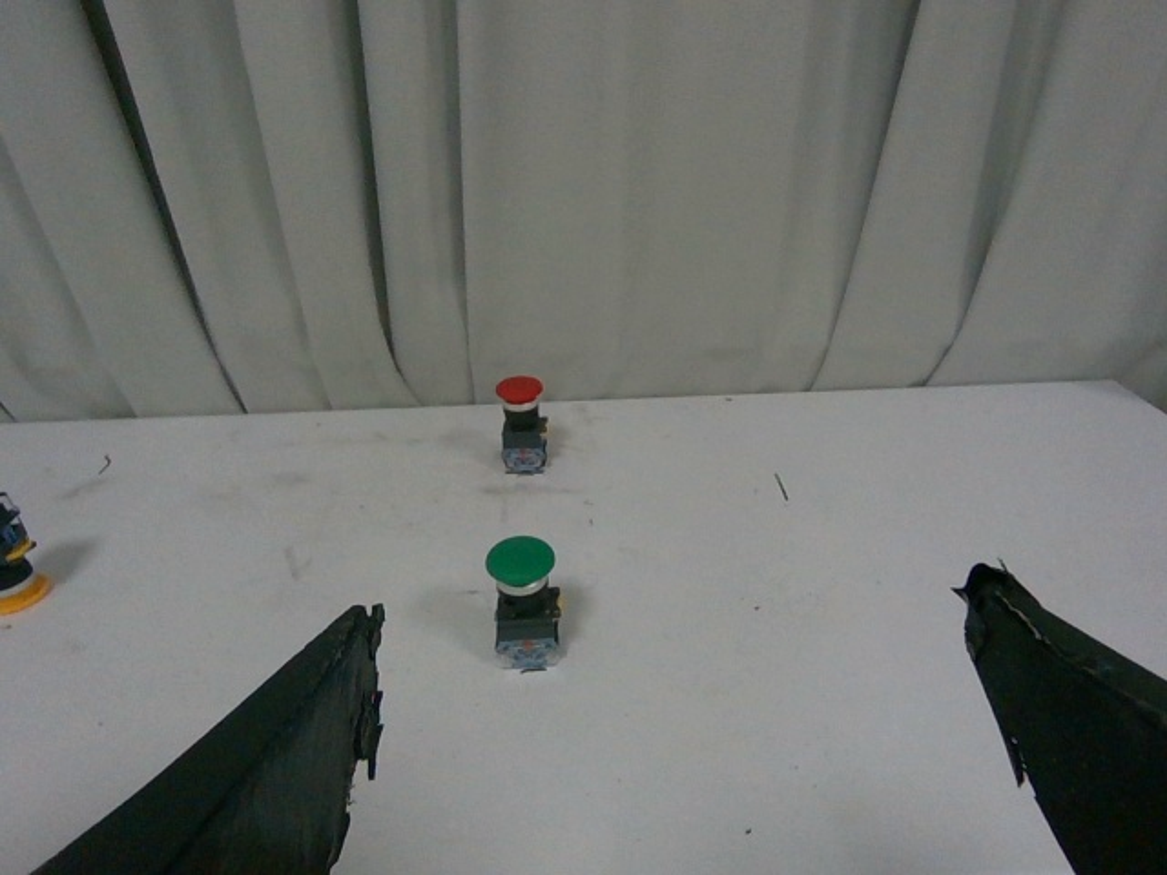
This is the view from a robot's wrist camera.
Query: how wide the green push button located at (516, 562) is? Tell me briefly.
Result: The green push button located at (516, 562): about 37mm.
